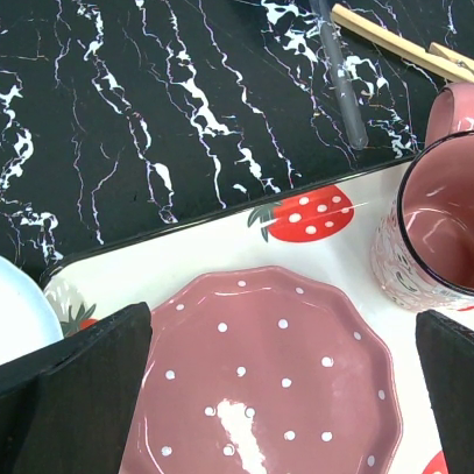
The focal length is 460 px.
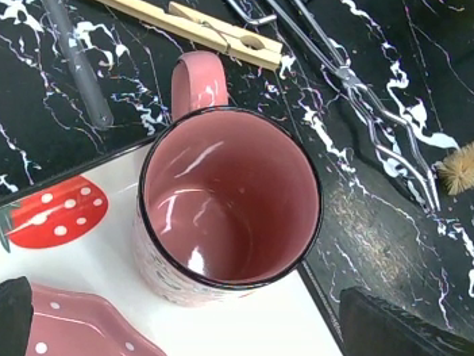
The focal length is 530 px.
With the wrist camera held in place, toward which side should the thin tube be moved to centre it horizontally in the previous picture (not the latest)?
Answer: Left
